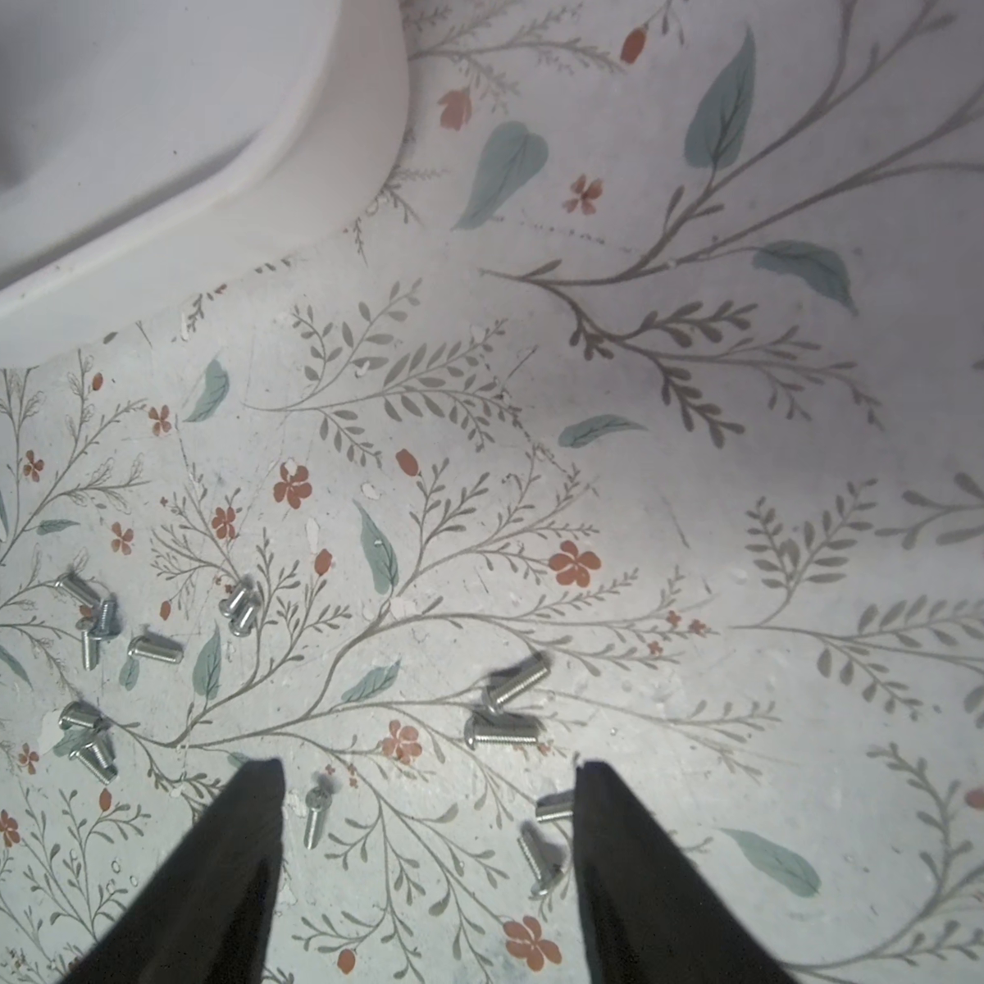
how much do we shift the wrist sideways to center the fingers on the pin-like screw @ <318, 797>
For the pin-like screw @ <318, 797>: 4.1cm to the left.
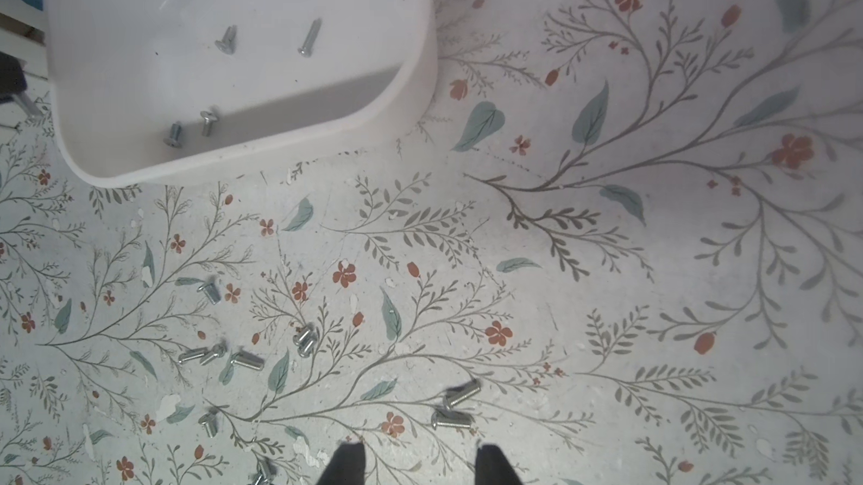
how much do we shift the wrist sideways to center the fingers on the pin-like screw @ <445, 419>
For the pin-like screw @ <445, 419>: 1.6cm to the right.
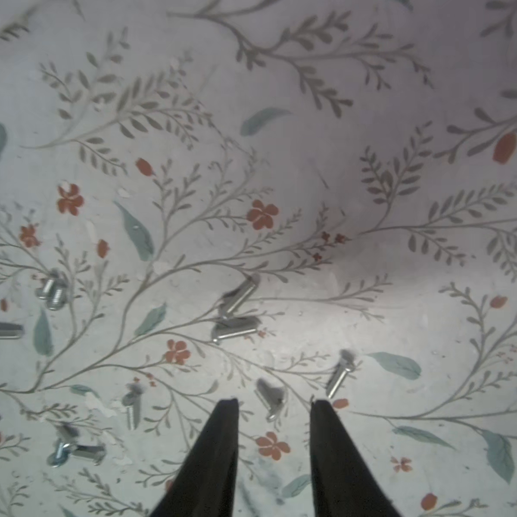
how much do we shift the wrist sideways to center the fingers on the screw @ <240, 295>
For the screw @ <240, 295>: 1.7cm to the left.
